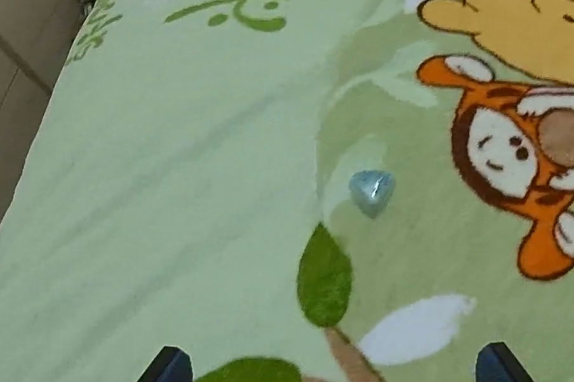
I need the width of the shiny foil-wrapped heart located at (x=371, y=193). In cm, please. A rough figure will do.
4 centimetres
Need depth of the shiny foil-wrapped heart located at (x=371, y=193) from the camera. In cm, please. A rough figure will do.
33 centimetres
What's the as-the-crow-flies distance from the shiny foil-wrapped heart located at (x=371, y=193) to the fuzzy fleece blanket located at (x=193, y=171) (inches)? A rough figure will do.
7 inches
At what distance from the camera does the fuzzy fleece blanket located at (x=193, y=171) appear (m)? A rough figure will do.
0.38 metres
